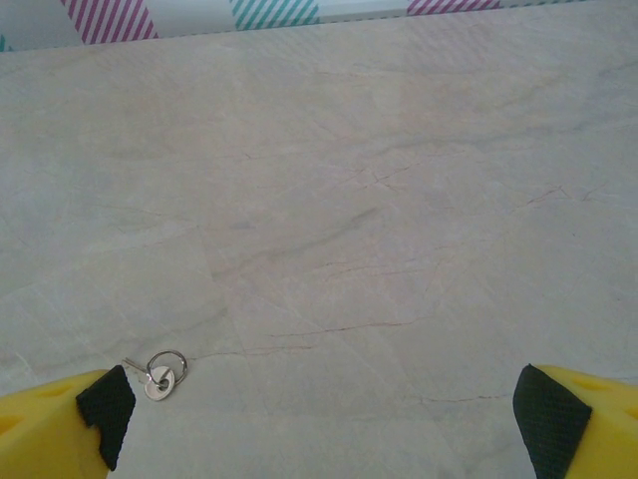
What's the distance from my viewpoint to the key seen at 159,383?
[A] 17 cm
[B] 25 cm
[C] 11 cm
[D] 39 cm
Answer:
A
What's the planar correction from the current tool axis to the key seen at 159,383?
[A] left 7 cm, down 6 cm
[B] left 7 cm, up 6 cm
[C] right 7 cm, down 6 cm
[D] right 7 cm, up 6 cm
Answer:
A
